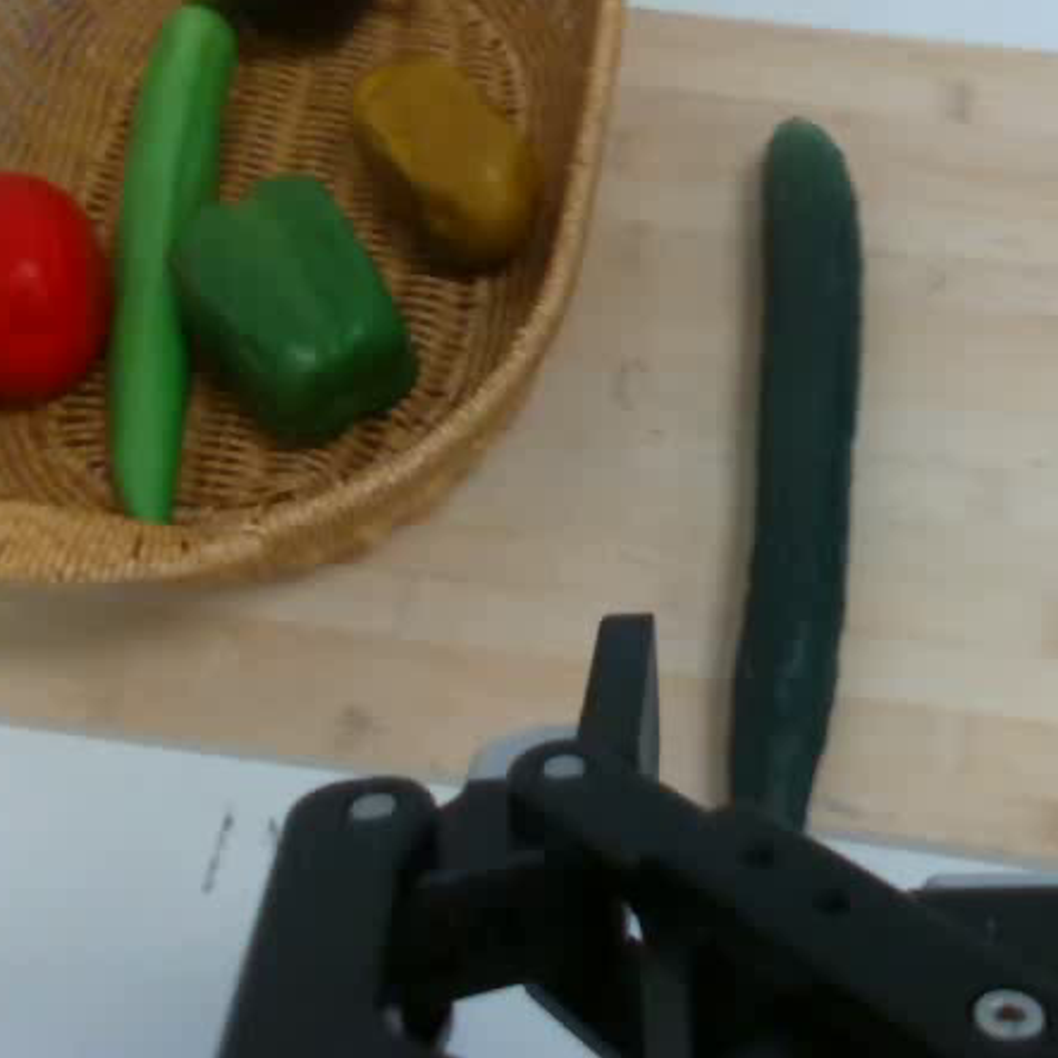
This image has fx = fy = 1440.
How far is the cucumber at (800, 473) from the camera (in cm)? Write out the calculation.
True size ≈ 3.2 cm
Endpoints: (757, 471), (848, 477)
Apparent size = √((848 - 757)² + (477 - 471)²) = 91 px
Distance = focal length × true size / apparent size = 1440 × 3.2 / 91 = 50.6 cm
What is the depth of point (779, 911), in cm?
10.7
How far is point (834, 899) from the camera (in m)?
0.109
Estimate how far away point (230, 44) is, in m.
0.604
